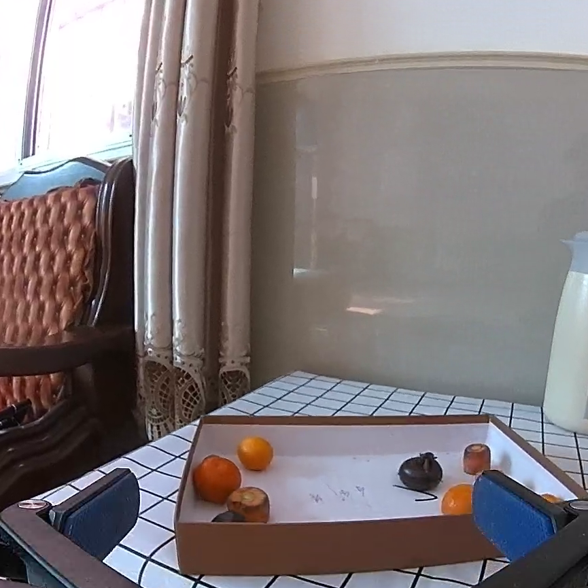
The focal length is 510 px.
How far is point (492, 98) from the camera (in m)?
0.714
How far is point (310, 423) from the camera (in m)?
0.547
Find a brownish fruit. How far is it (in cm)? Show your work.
Position in the image: (215, 475)
Edge pixels: (199, 497), (231, 461)
Apparent size = sqrt((231 - 199)^2 + (497 - 461)^2) = 48 px
Real size ≈ 4.4 cm
Distance from the camera = focal length * real size / apparent size = 510 * 4.4 / 48 = 46.8 cm
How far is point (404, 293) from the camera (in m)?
0.836
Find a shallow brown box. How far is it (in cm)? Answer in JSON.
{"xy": [340, 506], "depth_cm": 44.7}
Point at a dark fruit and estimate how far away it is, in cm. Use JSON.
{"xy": [419, 472], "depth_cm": 47.3}
